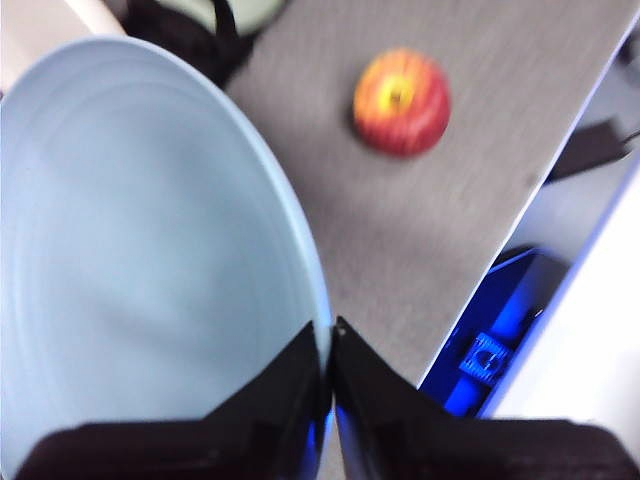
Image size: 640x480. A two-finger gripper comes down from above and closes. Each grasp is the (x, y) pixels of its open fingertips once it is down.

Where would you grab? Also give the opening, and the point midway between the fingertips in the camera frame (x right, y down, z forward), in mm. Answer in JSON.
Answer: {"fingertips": [[344, 115], [458, 114]], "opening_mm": 90, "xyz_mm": [58, -100, 362]}

